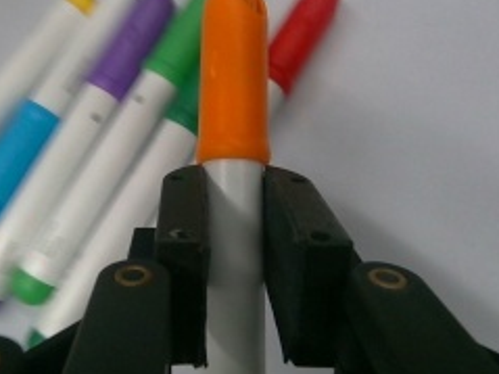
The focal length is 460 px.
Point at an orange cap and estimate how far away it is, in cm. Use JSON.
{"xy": [230, 76], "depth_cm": 10.5}
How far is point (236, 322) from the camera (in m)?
0.09
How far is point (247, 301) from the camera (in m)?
0.09
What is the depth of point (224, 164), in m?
0.10
